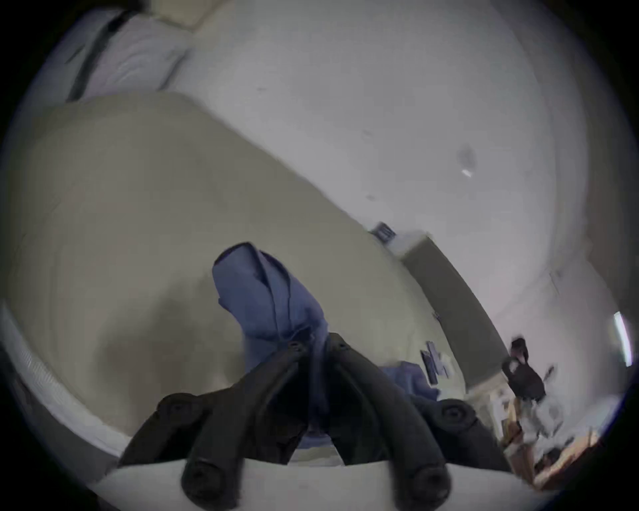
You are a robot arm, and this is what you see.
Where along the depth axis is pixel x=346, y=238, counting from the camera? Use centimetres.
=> 85.8 centimetres
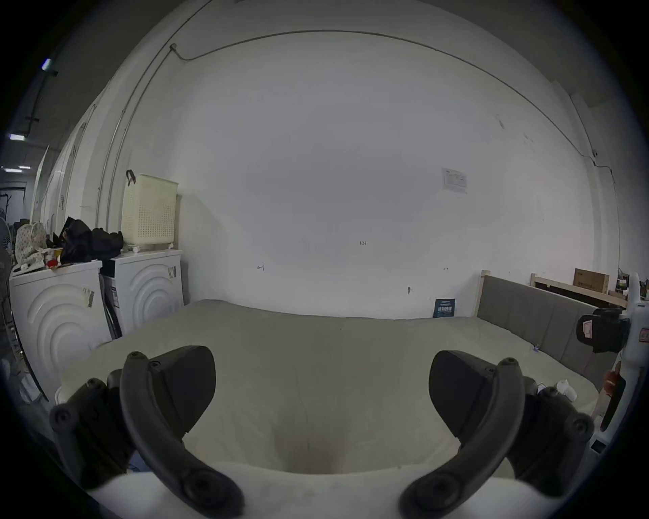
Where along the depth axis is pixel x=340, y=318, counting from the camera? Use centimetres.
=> 113.7 centimetres
